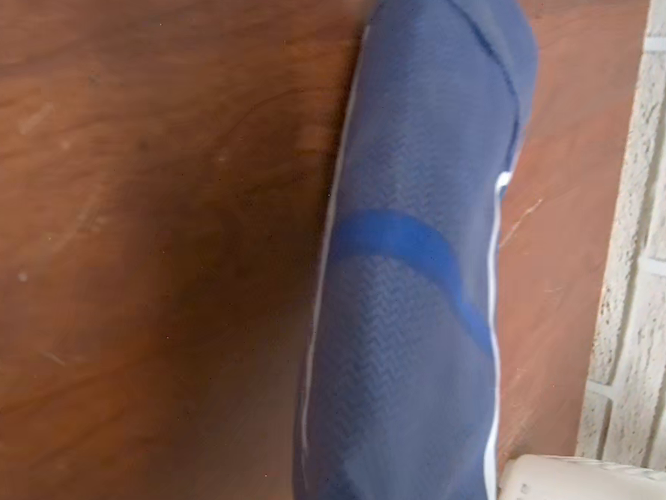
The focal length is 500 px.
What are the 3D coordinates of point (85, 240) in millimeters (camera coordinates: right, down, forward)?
(-55, -1, 118)

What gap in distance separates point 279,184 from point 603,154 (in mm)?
300

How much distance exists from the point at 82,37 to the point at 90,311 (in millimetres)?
54

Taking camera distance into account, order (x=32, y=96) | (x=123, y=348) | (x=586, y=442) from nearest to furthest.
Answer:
(x=32, y=96), (x=123, y=348), (x=586, y=442)

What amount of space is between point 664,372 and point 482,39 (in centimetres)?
47.0

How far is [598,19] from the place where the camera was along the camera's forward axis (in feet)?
0.991

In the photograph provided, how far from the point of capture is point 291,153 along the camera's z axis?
0.155 meters

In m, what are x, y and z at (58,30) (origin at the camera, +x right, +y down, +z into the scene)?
(-0.053, -0.039, 0.109)

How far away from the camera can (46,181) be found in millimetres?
111

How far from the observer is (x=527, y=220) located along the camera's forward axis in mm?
287

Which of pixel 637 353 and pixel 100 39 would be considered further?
pixel 637 353

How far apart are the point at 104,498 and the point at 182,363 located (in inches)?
1.50

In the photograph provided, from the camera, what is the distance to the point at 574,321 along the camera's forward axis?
15.70 inches

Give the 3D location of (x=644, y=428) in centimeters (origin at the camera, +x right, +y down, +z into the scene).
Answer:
(32.6, 17.4, 48.4)

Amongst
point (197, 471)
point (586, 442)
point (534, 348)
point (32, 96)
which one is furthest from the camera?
point (586, 442)

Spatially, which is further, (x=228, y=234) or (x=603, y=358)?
(x=603, y=358)

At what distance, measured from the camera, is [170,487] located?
14.6 centimetres

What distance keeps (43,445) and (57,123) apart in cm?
6.8

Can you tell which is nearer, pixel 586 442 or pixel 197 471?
pixel 197 471

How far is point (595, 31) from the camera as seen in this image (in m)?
0.303

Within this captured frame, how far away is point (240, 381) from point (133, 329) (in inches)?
1.58

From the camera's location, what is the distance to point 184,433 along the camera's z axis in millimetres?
146

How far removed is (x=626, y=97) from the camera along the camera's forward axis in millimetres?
371
